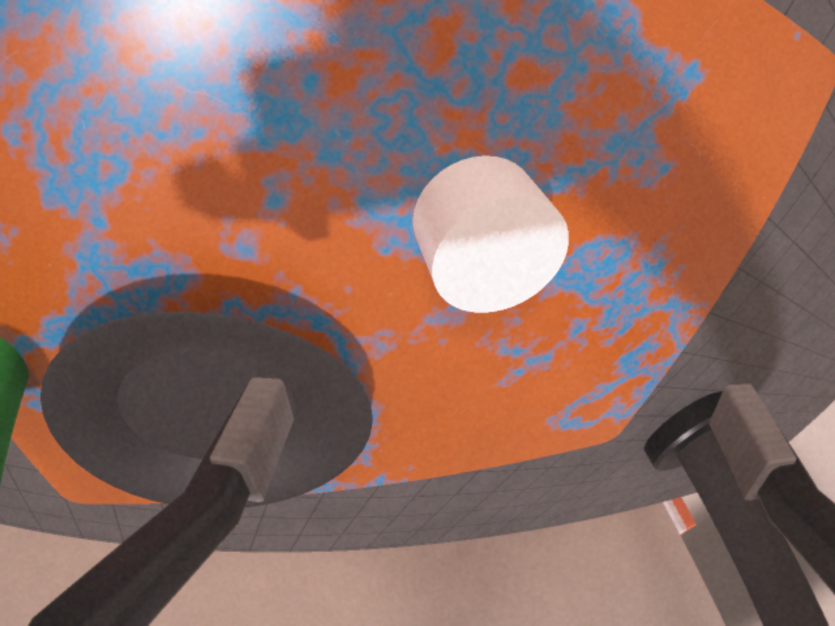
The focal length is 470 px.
[request] Tell me how much farther the gripper must advance to line up with the cap at (x=488, y=234). (in centimeters) No need to be exact.
[reply] approximately 5 centimetres
[request] Tell me if the tool tip is pointed at the cap at (x=488, y=234) with no more than 3.5 centimetres of miss.
[reply] yep
[request] By how much should the gripper move forward to bring its tips level with the plate at (x=182, y=394), in centimeters? No need to be exact.
[reply] approximately 5 centimetres
